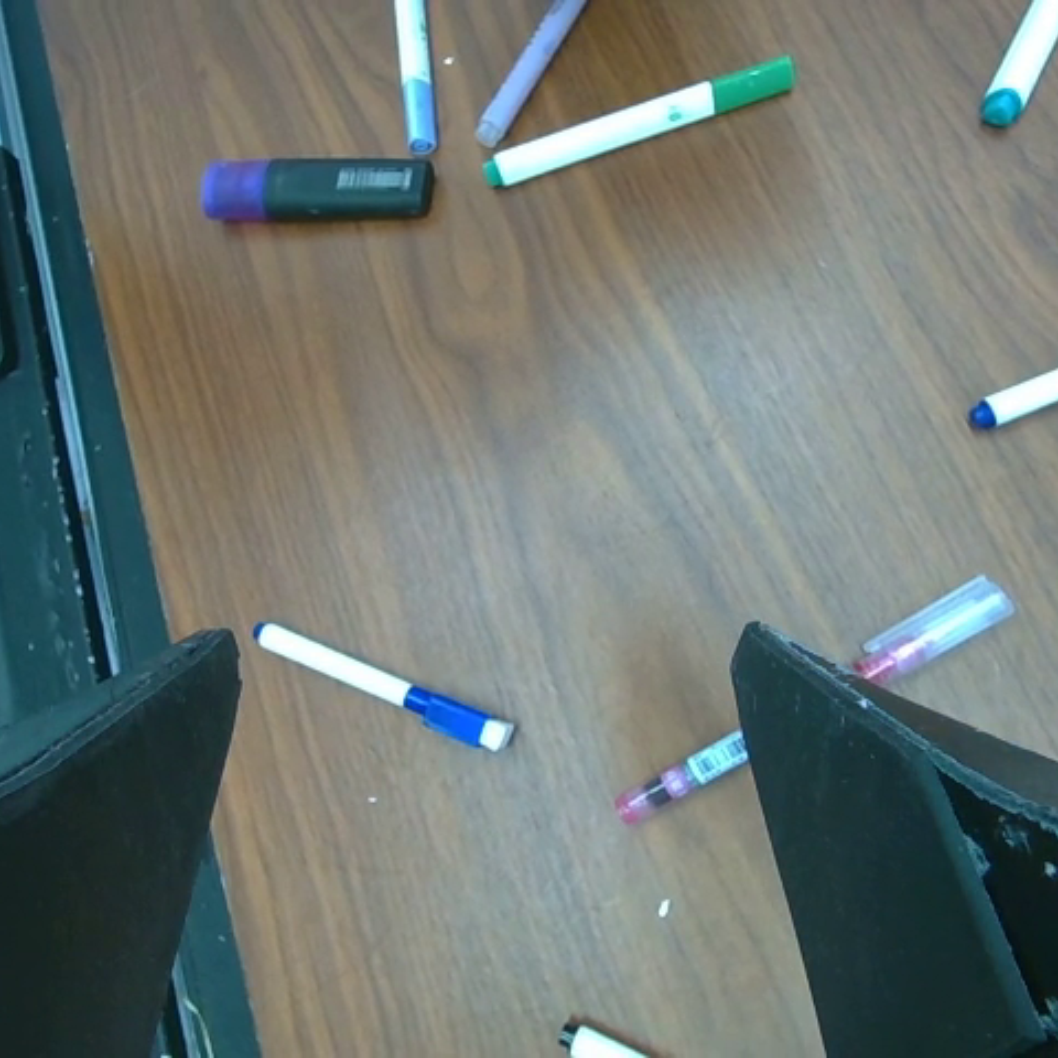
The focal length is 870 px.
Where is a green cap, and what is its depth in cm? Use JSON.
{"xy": [761, 82], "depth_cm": 32.5}
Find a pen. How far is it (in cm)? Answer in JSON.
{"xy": [452, 717], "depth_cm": 30.9}
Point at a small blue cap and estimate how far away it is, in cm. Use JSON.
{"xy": [999, 104], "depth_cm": 29.6}
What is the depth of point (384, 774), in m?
0.325
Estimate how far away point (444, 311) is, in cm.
35.4
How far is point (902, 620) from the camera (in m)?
0.283
